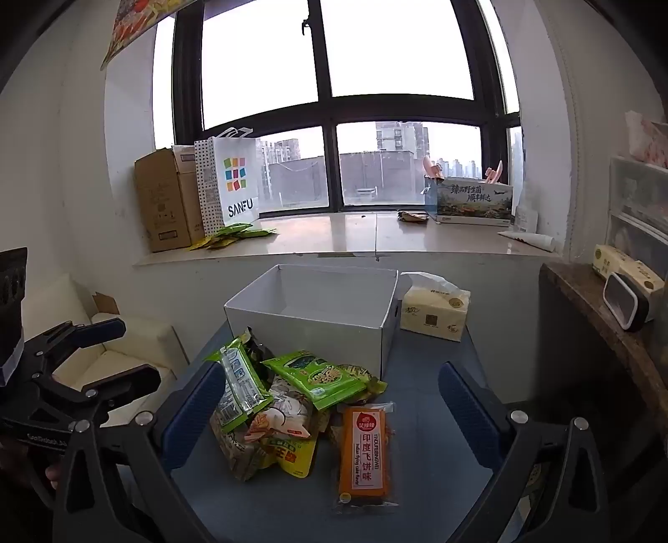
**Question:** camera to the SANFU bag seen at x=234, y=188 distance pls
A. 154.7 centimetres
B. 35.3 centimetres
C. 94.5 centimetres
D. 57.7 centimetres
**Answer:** C

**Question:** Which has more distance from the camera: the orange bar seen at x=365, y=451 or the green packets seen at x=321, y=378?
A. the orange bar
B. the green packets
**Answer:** B

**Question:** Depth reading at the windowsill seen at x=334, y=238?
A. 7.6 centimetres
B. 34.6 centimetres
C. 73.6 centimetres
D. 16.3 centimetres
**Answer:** C

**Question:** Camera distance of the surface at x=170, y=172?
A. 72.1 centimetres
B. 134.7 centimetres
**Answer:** A

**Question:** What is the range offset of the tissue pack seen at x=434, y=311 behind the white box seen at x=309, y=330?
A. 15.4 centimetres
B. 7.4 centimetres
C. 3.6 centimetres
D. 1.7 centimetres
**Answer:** B

